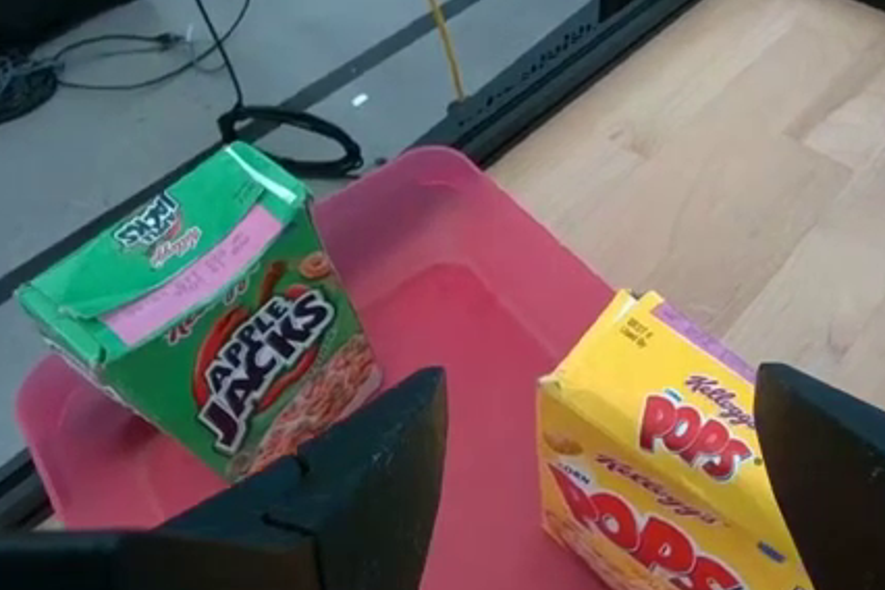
From the tips of the fingers, how far is it to the pink tray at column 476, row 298?
21cm

How far apart sideways are the gripper tips and the green packet, and in what direction?
left 11cm

Along the line the hand is pointing, how far ahead of the fingertips does the yellow cereal box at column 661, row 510 lie?
4cm

